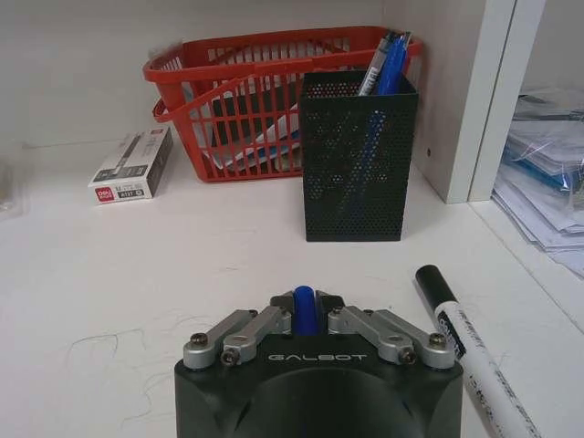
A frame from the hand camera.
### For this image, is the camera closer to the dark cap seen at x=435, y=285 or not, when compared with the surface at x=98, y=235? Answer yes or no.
Yes.

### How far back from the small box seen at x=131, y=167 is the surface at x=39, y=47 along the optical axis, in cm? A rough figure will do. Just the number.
7

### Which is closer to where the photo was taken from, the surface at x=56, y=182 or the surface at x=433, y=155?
surface at x=433, y=155

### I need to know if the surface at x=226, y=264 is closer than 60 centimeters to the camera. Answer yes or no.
Yes.

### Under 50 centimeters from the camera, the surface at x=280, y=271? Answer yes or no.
Yes.

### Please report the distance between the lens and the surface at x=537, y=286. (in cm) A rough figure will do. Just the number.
22

